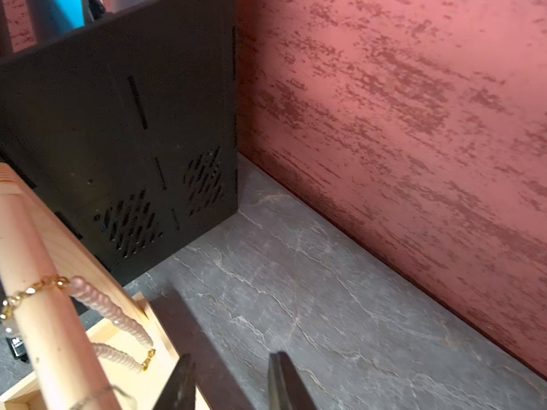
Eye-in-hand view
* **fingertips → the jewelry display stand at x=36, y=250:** 4 inches
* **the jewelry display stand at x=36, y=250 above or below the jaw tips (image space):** above
